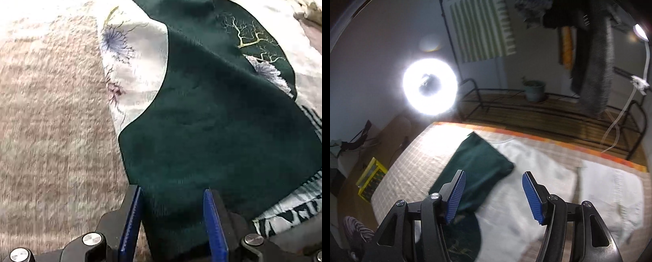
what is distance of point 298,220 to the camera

14.8 centimetres

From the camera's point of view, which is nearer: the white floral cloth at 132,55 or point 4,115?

Point 4,115

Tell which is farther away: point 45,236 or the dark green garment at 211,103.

The dark green garment at 211,103

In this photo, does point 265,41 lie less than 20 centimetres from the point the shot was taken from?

Nope

